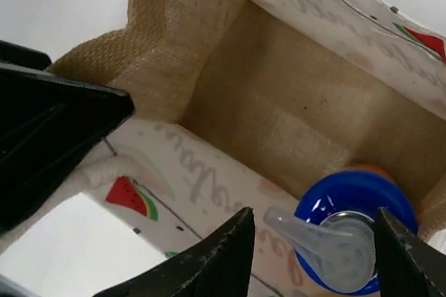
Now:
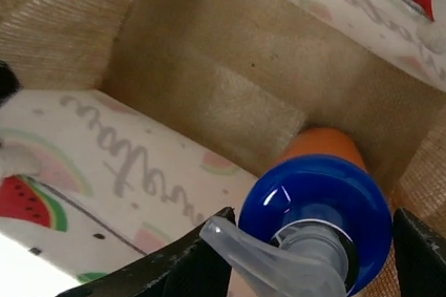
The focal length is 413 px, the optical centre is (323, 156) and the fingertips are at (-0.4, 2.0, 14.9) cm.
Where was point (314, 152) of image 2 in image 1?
[353, 170]
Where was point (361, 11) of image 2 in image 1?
[396, 61]
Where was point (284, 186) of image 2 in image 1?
[329, 194]
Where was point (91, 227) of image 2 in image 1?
[174, 221]
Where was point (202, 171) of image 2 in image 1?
[258, 193]
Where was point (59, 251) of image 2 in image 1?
[152, 233]
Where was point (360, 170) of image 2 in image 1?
[392, 184]
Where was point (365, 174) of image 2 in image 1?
[396, 188]
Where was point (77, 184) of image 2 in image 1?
[164, 189]
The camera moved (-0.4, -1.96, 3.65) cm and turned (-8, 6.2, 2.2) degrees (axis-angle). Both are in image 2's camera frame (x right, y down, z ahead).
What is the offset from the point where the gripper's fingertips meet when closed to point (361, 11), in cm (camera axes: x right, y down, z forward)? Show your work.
Match in image 1: (396, 61)
Lens distortion: small, but the parallax is too slight for a reliable depth
Estimated depth ~ 17.3 cm
Right of the camera = (x - centre x) * depth / focal length = (361 - 323) * 17.3 / 413 = 1.6 cm
Down from the camera = (y - centre y) * depth / focal length = (11 - 156) * 17.3 / 413 = -6.1 cm
Offset = (right, down, depth) - fingertips = (1.6, -6.1, 17.3) - (-0.4, 2.0, 14.9) = (2.0, -8.1, 2.4) cm
If I closed now, would that point be between the fingertips? no
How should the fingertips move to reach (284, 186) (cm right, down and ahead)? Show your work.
Match in image 1: (329, 194)
Lens distortion: small
Without the rotation = (329, 194) rotated by (8, -6.2, -2.2) degrees = (285, 137)
Parallax in y = 137 - 186 = -49 px
Pixels from centre = 137 - 156 = -19 px
Depth = (focal length * move down - pixels from centre * move ahead) / parallax = (413 * (-1.96) - (-19) * 3.65) / (-49) = (-809.48 - (-69.35)) / (-49) = -740.13 / (-49) = 15.1 cm
Right of the camera = (x - centre x) * depth / focal length = (284 - 323) * 15.1 / 413 = -1.4 cm
Down from the camera = (y - centre y) * depth / focal length = (186 - 156) * 15.1 / 413 = 1.1 cm
Offset = (right, down, depth) - fingertips = (-1.4, 1.1, 15.1) - (-0.4, 2.0, 14.9) = (-1.0, -0.9, 0.2) cm
If I closed now, would that point be between the fingertips? maybe
